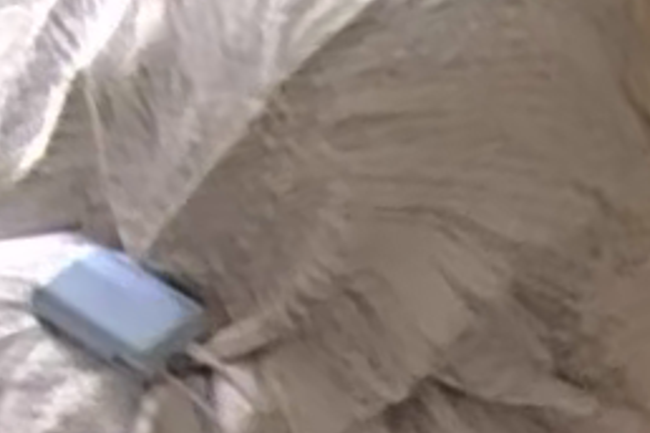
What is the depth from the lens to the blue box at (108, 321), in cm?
120.6
